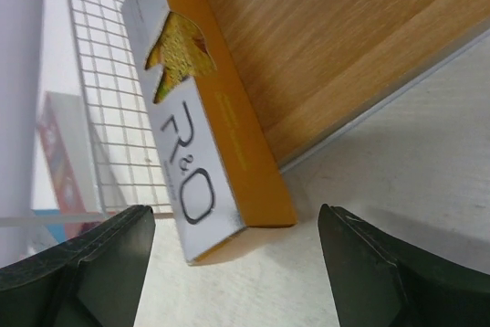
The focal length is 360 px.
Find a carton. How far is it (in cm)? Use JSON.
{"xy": [228, 193], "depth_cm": 15.5}
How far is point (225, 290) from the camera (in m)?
0.236
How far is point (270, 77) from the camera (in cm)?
19.4
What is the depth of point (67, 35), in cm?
50.8
